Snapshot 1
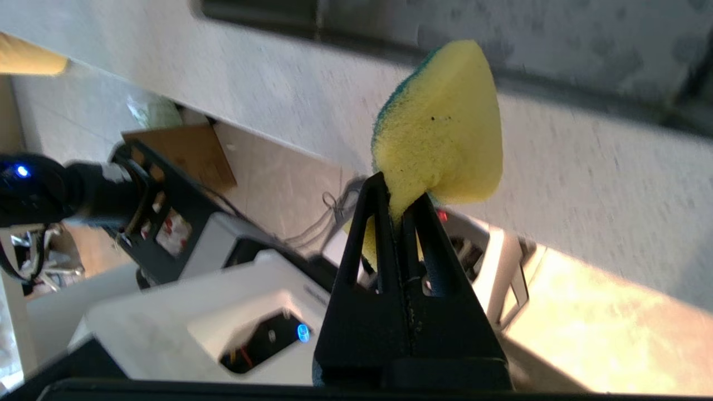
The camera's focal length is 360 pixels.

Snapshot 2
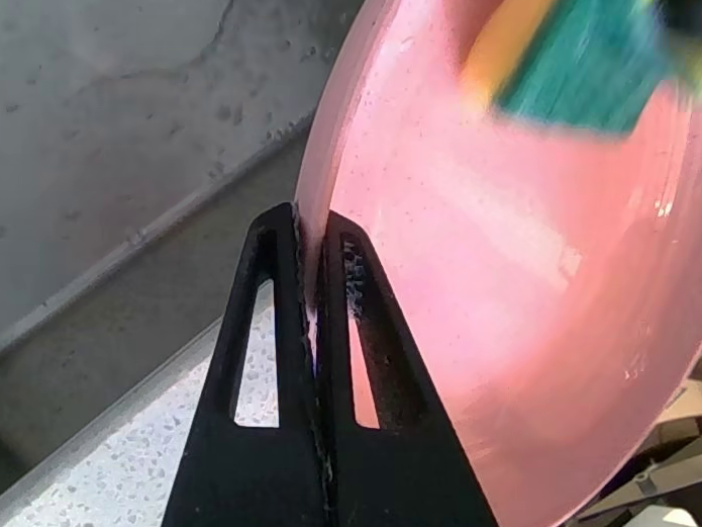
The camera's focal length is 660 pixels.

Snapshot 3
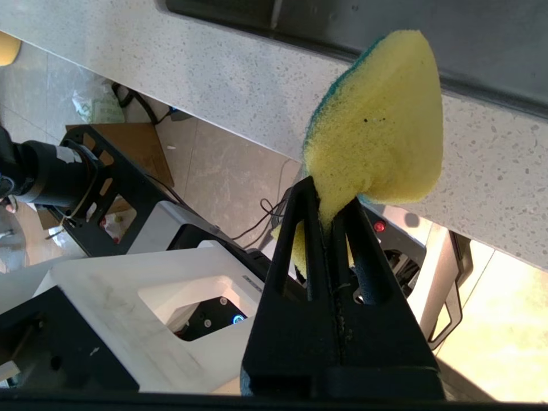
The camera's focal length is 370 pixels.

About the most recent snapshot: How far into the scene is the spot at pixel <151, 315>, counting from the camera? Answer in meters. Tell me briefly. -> Depth: 0.274 metres.
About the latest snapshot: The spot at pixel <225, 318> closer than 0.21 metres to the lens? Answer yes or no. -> No.
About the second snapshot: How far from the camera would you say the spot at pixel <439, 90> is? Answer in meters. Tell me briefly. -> Approximately 0.177 metres.
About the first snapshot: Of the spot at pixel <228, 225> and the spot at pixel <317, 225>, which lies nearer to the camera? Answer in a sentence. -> The spot at pixel <228, 225> is closer to the camera.
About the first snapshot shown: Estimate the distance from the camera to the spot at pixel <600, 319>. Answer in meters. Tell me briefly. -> Around 1.059 metres.
